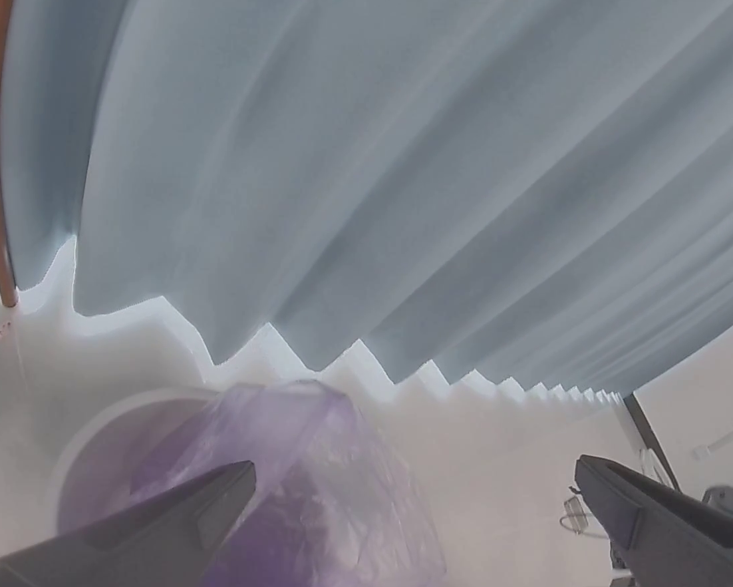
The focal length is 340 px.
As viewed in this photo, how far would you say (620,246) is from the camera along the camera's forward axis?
21.51 inches

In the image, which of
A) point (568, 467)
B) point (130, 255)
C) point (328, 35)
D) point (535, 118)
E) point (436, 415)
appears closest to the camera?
point (328, 35)

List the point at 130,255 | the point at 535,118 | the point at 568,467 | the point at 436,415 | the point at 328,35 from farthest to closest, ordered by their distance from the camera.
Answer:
the point at 568,467
the point at 436,415
the point at 130,255
the point at 535,118
the point at 328,35

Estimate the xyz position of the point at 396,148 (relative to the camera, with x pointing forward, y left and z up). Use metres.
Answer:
(0.375, -0.032, 0.165)

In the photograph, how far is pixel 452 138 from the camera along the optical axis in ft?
1.17

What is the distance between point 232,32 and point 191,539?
340mm

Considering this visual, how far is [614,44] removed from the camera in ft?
0.81

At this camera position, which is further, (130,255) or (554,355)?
(554,355)

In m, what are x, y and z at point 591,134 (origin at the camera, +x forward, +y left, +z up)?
(0.394, -0.308, 0.226)

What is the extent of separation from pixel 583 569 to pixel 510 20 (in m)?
1.27

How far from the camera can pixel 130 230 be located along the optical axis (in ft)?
1.24

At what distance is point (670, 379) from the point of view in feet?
5.26

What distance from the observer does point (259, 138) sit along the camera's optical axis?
1.078 ft

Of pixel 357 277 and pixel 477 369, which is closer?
pixel 357 277

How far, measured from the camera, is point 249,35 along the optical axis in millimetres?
258

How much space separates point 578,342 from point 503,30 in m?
0.90

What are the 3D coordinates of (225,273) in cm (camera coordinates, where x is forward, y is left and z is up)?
(44.2, 18.5, 2.6)

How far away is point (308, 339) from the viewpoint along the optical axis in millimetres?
570

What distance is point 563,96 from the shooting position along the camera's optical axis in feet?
0.96

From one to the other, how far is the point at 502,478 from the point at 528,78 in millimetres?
896

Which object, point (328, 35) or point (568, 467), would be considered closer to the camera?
point (328, 35)

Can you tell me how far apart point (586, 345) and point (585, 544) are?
0.65 meters

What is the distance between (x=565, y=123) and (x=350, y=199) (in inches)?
9.82
